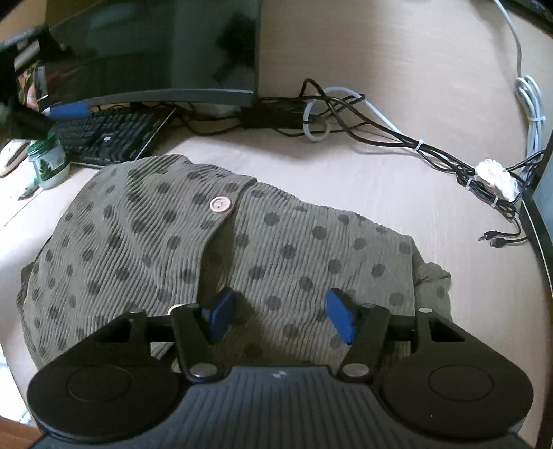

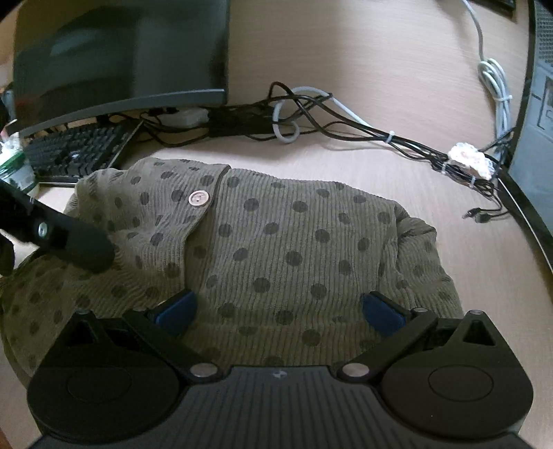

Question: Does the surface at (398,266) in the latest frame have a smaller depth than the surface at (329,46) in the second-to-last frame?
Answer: yep

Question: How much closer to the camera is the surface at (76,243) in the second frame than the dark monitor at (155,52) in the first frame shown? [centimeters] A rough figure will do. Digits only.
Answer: 15

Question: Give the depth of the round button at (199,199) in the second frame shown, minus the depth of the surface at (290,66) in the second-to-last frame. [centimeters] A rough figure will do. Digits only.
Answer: -21

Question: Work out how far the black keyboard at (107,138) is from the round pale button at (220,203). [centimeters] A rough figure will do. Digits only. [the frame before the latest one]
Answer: 33

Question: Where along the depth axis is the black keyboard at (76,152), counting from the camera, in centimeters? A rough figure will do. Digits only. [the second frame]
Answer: 30

